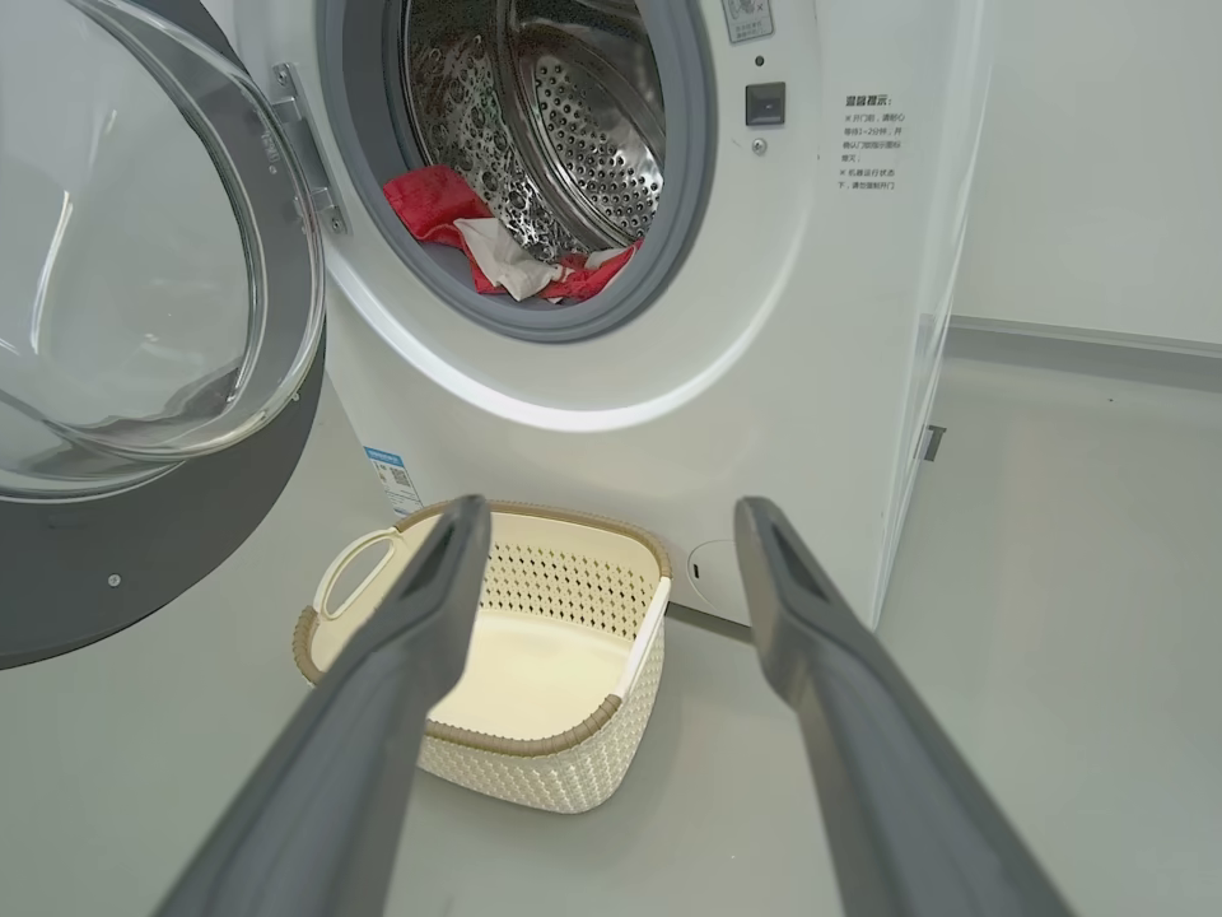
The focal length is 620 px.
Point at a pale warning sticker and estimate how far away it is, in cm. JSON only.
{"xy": [872, 122], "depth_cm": 29.9}
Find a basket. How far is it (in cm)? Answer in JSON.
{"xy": [572, 673], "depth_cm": 56.6}
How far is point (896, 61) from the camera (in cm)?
28.3
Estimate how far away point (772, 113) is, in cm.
32.9
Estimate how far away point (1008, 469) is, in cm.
71.0
